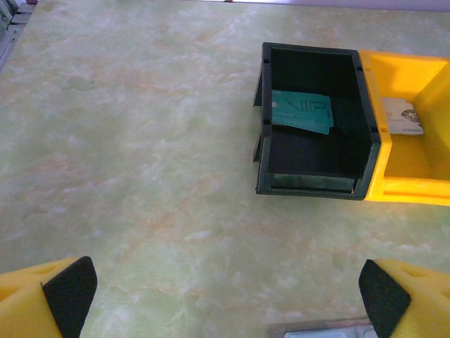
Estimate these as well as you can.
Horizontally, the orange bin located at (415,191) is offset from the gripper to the right.
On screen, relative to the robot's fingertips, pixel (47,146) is higher.
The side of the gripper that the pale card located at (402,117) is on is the right.
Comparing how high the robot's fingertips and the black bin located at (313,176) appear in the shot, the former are lower.
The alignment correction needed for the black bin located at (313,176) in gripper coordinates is 3 in right and 3 in down.
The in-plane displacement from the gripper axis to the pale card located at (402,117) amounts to 9 in right and 2 in down.
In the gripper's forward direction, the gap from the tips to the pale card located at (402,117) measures 12 in.
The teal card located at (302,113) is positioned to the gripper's right.
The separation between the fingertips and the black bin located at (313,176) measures 9 in.
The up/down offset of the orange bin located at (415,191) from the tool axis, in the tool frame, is 4 in down.
